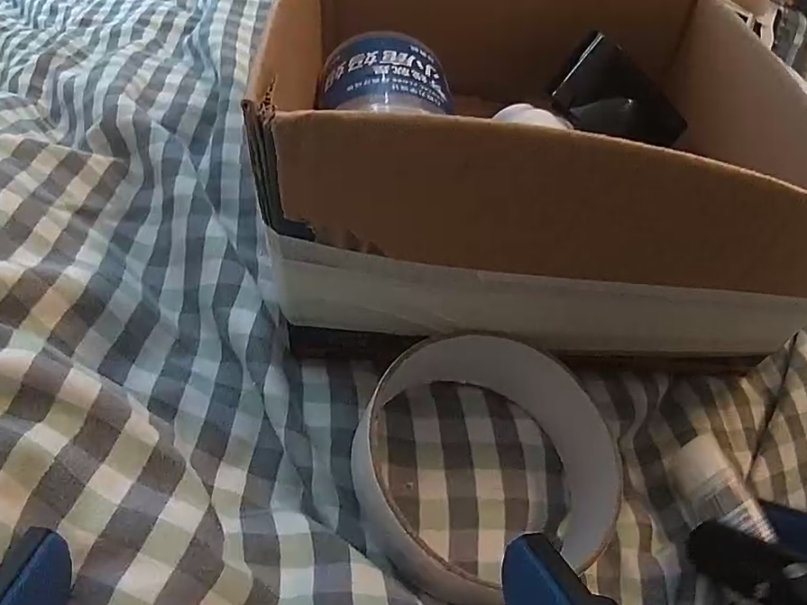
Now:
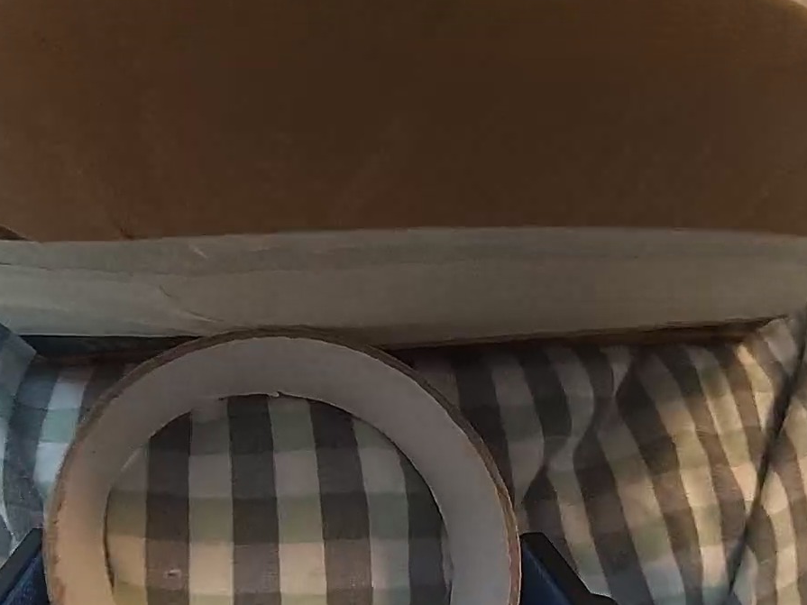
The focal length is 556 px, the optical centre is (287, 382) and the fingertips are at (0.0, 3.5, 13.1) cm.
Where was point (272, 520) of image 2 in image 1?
[468, 455]
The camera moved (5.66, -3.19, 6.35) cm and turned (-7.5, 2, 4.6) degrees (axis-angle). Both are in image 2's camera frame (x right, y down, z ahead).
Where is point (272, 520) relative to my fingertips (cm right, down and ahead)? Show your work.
Same point in image 1: (468, 455)
Lens distortion: small
Without the rotation = (468, 455) rotated by (7.5, -2, -4.6) degrees = (448, 368)
Disparity in x = 448 - 272 = 176 px
Pixels from centre = 448 - 287 = 161 px
Depth = (focal length * move right - pixels from centre * move ahead) / disparity = (556 * 5.66 - 161 * 6.35) / 176 = (3146.96 - 1022.35) / 176 = 2124.61 / 176 = 12.1 cm
Right of the camera = (x - centre x) * depth / focal length = (272 - 287) * 12.1 / 556 = -0.3 cm
Down from the camera = (y - centre y) * depth / focal length = (520 - 382) * 12.1 / 556 = 3.0 cm
Offset = (right, down, depth) - fingertips = (-0.3, 3.0, 12.1) - (0.0, 3.5, 13.1) = (-0.3, -0.5, -1.0) cm
Would closing now pinch that exact spot? yes
